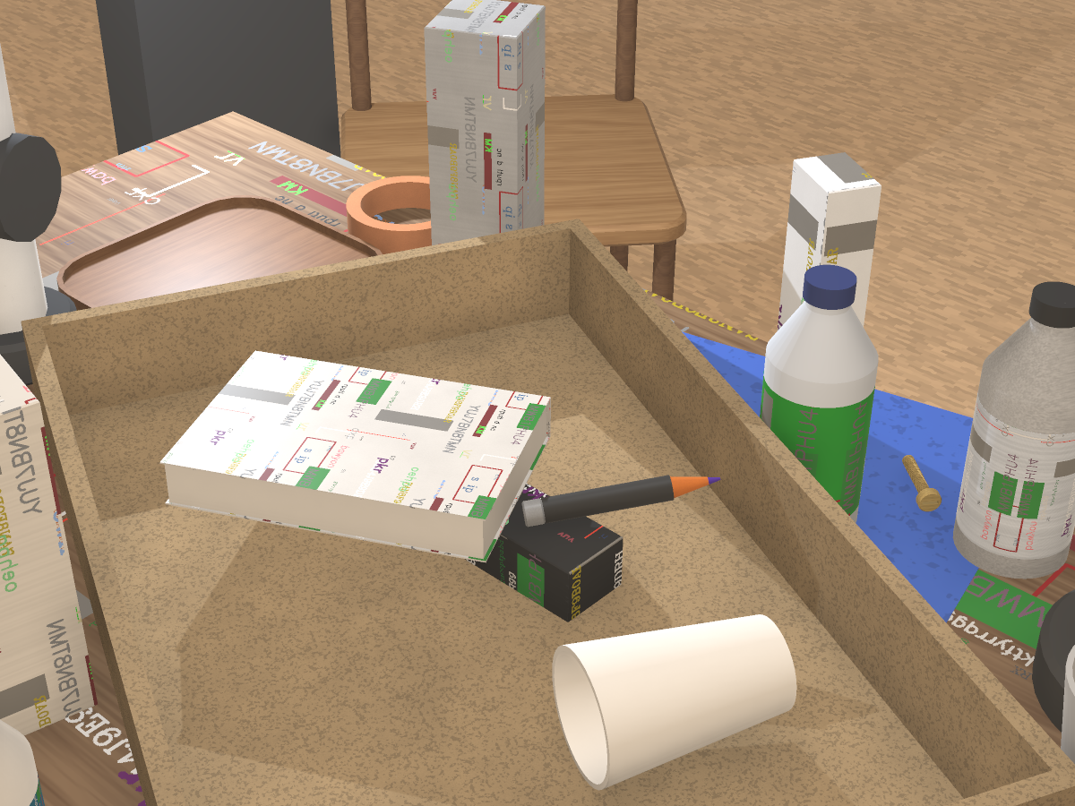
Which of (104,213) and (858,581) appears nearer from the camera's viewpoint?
(858,581)

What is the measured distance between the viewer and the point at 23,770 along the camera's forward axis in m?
0.74

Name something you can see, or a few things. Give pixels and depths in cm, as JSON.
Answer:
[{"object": "book", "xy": [362, 454], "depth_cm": 99.1}, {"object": "bottle", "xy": [1024, 447], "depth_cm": 96.1}]

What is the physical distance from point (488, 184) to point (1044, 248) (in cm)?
203.4

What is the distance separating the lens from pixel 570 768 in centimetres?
87.5

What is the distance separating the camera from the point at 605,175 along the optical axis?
2234mm

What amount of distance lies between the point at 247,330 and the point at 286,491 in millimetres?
228

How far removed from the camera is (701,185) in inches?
127.61

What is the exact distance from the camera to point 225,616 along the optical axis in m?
0.97

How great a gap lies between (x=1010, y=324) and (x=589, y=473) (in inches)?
74.21

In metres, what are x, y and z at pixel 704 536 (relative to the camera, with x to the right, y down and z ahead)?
(0.103, 0.083, 1.038)

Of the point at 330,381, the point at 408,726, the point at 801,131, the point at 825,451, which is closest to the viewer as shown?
the point at 408,726

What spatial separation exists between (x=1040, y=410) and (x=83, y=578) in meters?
0.57

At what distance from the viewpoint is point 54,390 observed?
104.2 centimetres

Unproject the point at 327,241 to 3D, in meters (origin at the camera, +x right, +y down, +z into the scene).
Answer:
(-0.169, -0.130, 1.358)

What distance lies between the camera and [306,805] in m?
0.85

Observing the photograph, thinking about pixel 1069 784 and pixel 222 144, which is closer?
pixel 1069 784

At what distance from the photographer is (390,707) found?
91.3 centimetres
